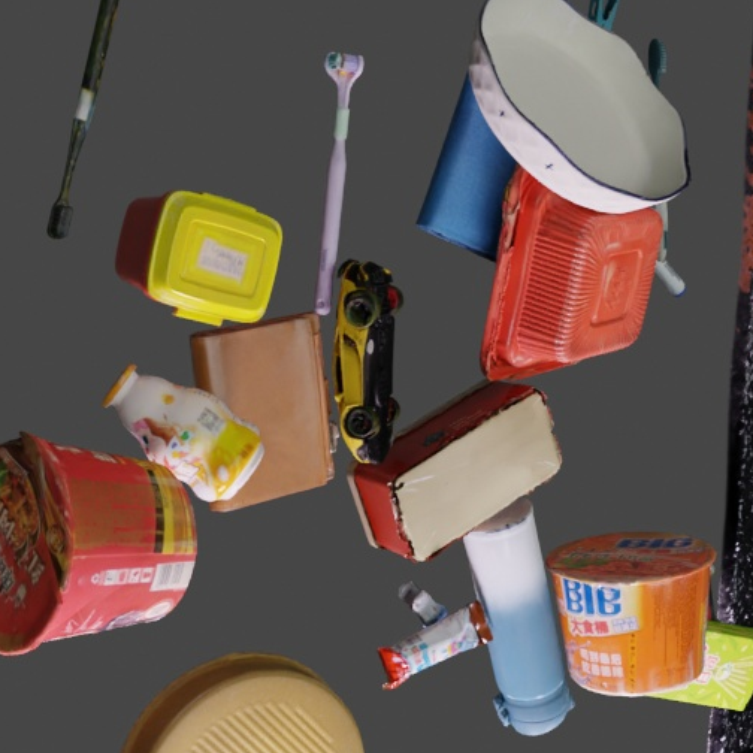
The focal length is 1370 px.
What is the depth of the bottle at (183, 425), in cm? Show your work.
Edges: (118, 379), (250, 478)
Actual size ≈ 11.3 cm
Apparent size = √((250 − 118)² + (478 − 379)²) = 165 px
Distance from the camera = focal length × actual size ÷ apparent size = 1370 × 11.3 ÷ 165 = 93.8 cm
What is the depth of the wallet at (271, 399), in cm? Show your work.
Edges: (253, 324), (277, 499)
Actual size ≈ 13.0 cm
Apparent size = √((277 − 253)² + (499 − 324)²) = 177 px
Distance from the camera = focal length × actual size ÷ apparent size = 1370 × 13.0 ÷ 177 = 100.6 cm
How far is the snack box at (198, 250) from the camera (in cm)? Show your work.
Edges: (115, 258), (279, 258)
Actual size ≈ 10.9 cm
Apparent size = 279 − 115 = 164 px
Distance from the camera = focal length × actual size ÷ apparent size = 1370 × 10.9 ÷ 164 = 91.1 cm
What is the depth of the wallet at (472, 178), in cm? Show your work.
Edges: (469, 73), (417, 226)
Actual size ≈ 12.8 cm
Apparent size = √((469 − 417)² + (226 − 73)²) = 162 px
Distance from the camera = focal length × actual size ÷ apparent size = 1370 × 12.8 ÷ 162 = 108.2 cm
